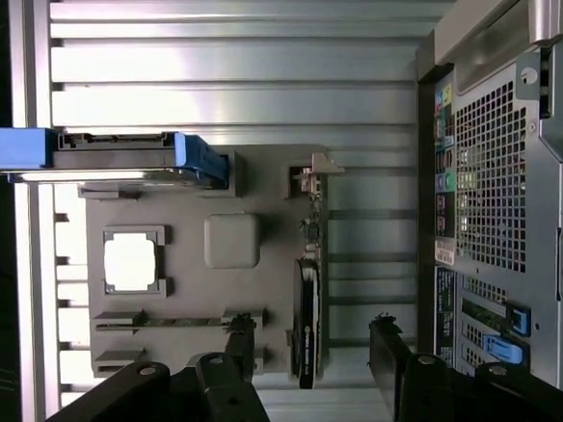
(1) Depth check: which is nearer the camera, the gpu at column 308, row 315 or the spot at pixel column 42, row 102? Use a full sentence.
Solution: Comparing how far the gpu at column 308, row 315 and the spot at pixel column 42, row 102 are from the camera, the nearer is the gpu at column 308, row 315.
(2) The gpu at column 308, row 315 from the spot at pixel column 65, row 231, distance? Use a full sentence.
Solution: Taking depth into account, the gpu at column 308, row 315 and the spot at pixel column 65, row 231 are 242 millimetres apart.
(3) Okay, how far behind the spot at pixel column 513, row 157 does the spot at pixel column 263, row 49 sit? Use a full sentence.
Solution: Depth-wise, the spot at pixel column 263, row 49 exceeds the spot at pixel column 513, row 157 by 131 millimetres.
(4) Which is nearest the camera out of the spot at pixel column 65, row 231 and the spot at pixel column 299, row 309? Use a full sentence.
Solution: In the depth comparison of the spot at pixel column 65, row 231 and the spot at pixel column 299, row 309, the closer one is the spot at pixel column 299, row 309.
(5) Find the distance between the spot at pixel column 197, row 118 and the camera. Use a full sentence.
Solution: The spot at pixel column 197, row 118 appears at a camera distance of 350 millimetres.
